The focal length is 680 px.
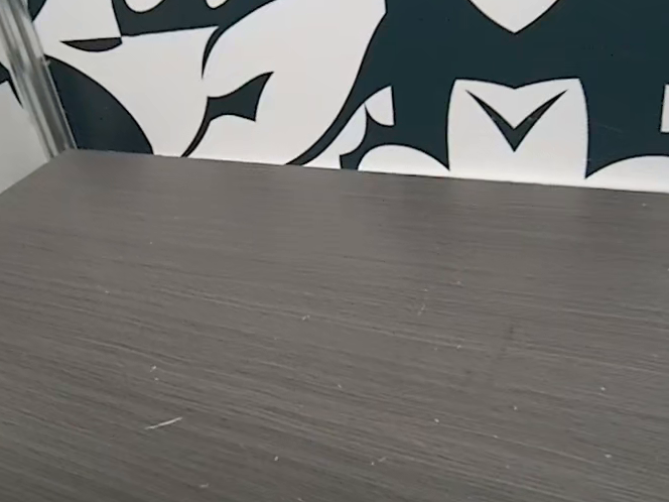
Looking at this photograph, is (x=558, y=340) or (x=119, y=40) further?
(x=119, y=40)

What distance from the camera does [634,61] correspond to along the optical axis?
531 millimetres

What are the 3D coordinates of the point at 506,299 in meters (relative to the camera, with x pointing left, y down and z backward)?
(-0.117, 0.033, -0.472)

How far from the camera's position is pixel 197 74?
72.3cm

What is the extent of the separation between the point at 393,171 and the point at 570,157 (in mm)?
167

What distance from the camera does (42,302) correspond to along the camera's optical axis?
574mm

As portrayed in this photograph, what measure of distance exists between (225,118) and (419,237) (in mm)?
285

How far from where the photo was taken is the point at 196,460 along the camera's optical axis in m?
0.389

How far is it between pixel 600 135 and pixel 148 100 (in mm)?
483

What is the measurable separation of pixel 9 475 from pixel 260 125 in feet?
1.380

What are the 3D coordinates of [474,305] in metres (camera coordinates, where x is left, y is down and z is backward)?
(-0.095, 0.037, -0.471)

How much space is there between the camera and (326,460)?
0.373 m

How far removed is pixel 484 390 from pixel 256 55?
41.3cm

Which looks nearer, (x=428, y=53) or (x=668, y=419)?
(x=668, y=419)

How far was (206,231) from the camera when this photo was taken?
63.4 cm

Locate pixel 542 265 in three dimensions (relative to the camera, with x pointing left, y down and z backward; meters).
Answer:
(-0.150, 0.011, -0.501)

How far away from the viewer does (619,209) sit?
550 millimetres

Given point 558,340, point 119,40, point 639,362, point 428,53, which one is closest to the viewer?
point 639,362

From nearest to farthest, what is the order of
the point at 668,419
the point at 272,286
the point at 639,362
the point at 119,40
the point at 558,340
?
the point at 668,419 → the point at 639,362 → the point at 558,340 → the point at 272,286 → the point at 119,40

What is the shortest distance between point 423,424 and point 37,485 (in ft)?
0.763

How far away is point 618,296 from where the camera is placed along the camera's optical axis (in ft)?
1.498

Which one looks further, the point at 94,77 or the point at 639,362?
the point at 94,77

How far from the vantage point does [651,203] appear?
1.808 ft
